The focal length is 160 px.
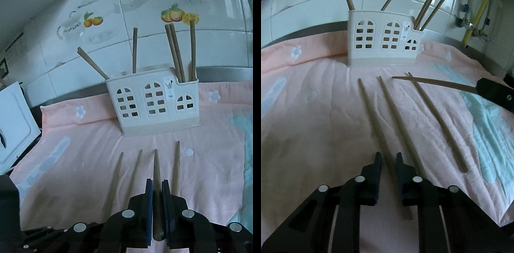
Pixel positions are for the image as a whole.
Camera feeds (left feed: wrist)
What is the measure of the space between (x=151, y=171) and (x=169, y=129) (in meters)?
0.128

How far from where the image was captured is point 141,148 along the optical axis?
318 millimetres

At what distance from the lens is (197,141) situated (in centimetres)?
28.5

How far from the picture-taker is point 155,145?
314 millimetres

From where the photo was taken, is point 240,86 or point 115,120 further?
point 115,120

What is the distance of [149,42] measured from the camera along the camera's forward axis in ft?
1.263

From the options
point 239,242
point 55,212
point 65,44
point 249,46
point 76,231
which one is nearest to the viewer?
point 239,242

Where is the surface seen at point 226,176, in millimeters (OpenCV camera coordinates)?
(151, 75, 192)

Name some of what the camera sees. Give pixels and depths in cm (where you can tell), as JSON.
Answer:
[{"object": "holder", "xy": [155, 105], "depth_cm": 32.4}, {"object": "white board", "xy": [2, 127]}, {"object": "chopstick", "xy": [156, 164]}]

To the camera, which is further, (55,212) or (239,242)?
(55,212)

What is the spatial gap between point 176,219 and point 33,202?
1.054 ft

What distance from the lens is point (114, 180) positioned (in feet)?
0.855

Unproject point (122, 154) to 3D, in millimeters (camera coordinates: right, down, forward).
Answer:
(-8, 57, 320)

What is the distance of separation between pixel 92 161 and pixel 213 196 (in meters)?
0.250

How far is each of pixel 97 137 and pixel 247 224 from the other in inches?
15.10

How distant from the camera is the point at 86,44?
1.420 feet

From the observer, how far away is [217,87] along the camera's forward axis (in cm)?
35.6

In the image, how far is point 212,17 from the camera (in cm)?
29.1
